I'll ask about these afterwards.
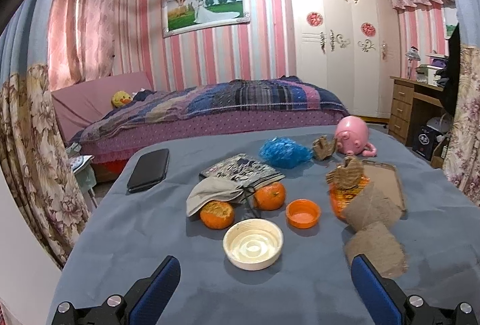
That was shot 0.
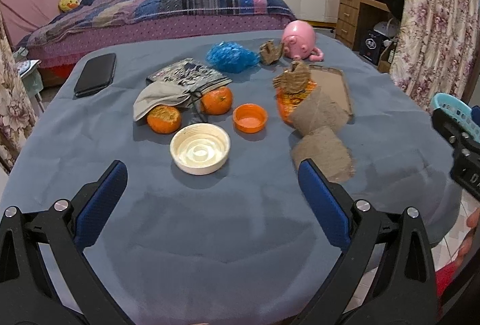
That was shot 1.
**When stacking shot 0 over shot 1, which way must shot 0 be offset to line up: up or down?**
up

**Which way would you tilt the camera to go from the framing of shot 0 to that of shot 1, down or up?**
down

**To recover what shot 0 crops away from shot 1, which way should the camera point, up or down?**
down

